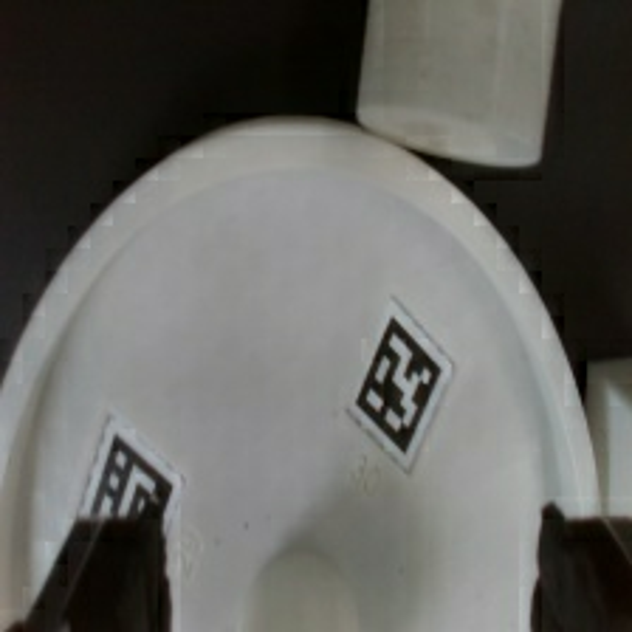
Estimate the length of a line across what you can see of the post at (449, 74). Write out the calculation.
True span: about 4.0 cm
Edge pixels: (361, 64), (548, 86)
Span in pixels = sqrt((548 - 361)^2 + (86 - 64)^2) = 188 px
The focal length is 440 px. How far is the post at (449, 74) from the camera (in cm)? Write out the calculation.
Distance from the camera = focal length * true span / span in pixels = 440 * 4.0 / 188 = 9.4 cm
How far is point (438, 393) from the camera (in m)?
0.145
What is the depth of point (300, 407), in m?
0.142
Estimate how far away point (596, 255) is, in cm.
14.3
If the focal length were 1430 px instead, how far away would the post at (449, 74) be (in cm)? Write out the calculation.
Distance from the camera = focal length * true span / span in pixels = 1430 * 4.0 / 188 = 30.4 cm
